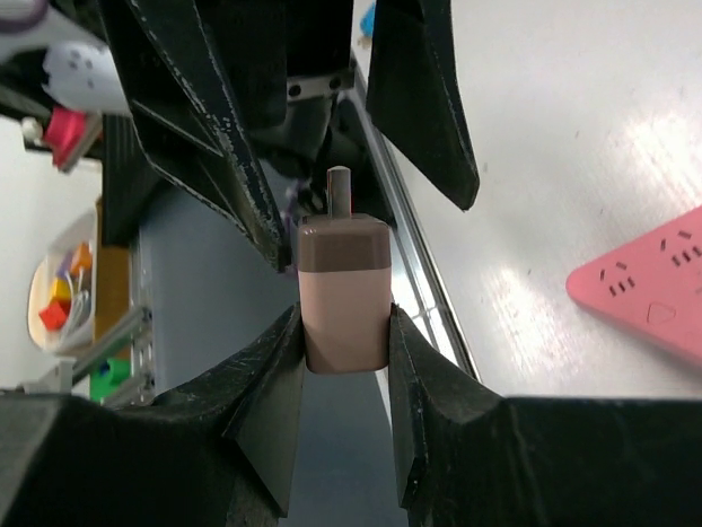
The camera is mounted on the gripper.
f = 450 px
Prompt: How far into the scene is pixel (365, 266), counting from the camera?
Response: 130 mm, roughly.

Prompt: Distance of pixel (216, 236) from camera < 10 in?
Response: nope

